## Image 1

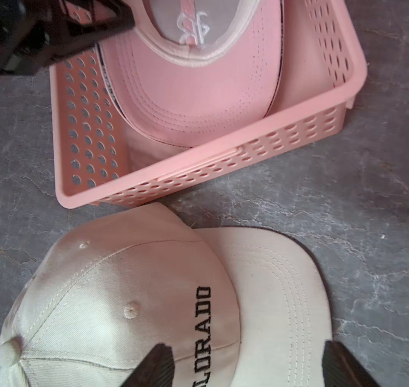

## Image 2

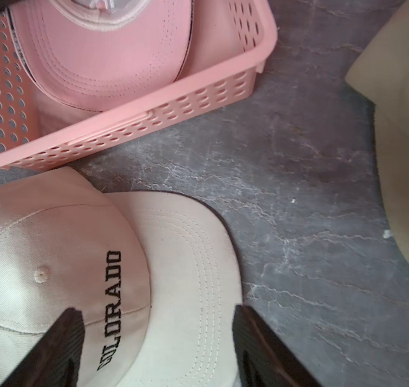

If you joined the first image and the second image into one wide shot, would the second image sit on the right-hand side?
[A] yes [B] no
A
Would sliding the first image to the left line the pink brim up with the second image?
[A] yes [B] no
A
